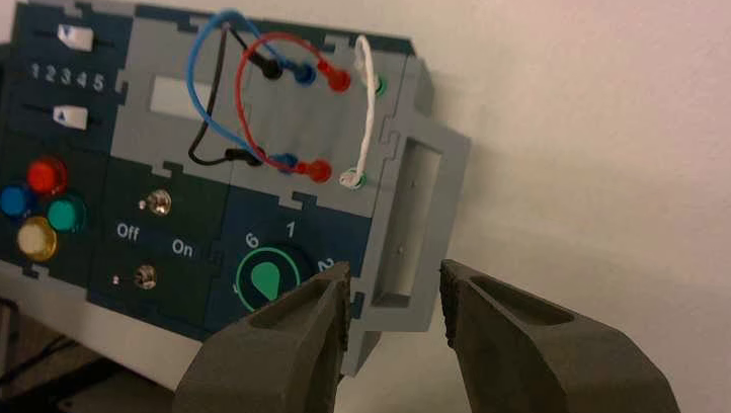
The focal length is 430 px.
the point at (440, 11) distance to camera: 33.2 cm
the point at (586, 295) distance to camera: 31.0 cm
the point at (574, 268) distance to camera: 31.2 cm
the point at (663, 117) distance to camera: 29.5 cm
